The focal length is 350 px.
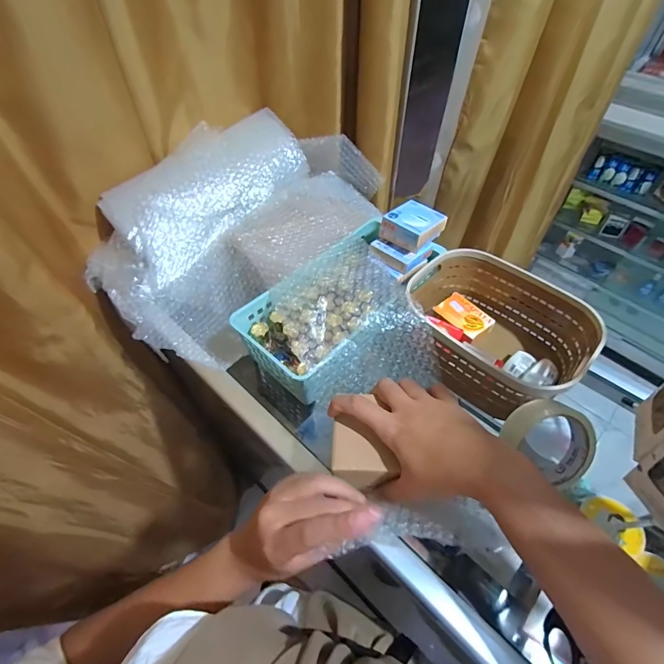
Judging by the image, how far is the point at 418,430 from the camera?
0.30 m

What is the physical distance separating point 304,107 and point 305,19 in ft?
0.40

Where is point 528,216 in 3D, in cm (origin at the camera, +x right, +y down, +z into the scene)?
(70.9, -41.1, 126.7)

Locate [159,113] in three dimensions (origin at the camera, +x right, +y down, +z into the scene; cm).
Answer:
(-26.8, -33.9, 57.4)

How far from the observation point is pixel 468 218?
1.12 m

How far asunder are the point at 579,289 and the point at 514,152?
3.224 ft

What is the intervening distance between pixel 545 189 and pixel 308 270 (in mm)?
1128

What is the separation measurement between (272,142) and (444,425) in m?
0.56

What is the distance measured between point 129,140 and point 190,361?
1.161 feet

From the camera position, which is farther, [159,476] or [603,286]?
[603,286]

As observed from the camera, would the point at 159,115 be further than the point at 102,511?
No

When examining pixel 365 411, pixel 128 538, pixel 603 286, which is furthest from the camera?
pixel 603 286

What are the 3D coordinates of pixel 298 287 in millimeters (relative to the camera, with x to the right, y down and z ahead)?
(-39, -54, 437)

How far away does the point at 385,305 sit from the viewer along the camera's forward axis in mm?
409

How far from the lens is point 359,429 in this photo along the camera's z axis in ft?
1.15

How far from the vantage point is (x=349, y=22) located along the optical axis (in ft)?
1.83

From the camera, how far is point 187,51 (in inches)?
21.73

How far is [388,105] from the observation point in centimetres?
59.6

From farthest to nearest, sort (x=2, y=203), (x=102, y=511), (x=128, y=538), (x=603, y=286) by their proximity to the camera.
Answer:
(x=603, y=286) → (x=128, y=538) → (x=102, y=511) → (x=2, y=203)

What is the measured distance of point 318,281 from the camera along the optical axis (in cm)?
43.2

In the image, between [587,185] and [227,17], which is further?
[587,185]

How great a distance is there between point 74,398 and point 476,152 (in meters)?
1.07

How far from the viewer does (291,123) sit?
0.67 metres
